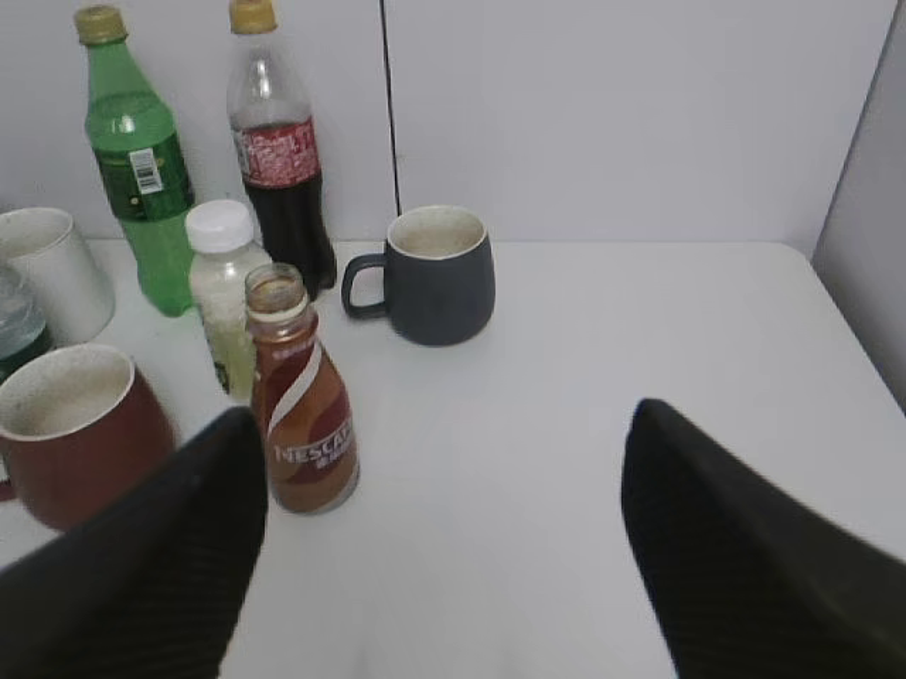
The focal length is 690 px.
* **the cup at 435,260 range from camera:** 487 millimetres
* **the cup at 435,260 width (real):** 111 millimetres
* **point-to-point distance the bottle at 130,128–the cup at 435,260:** 231 millimetres
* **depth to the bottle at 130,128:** 487 millimetres
